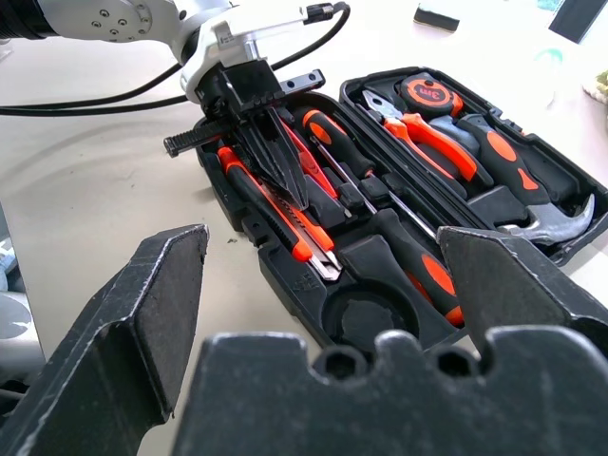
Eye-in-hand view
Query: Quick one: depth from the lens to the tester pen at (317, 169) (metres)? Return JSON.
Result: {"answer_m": 0.286}
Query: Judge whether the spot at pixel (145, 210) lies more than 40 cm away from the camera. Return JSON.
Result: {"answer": false}
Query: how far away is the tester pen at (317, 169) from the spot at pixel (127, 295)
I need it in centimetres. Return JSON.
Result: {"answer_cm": 23.5}
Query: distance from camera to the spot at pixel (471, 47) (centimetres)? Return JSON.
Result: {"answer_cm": 48.7}
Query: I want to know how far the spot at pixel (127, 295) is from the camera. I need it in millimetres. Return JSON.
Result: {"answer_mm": 62}
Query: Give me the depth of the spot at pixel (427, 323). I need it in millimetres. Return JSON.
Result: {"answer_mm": 219}
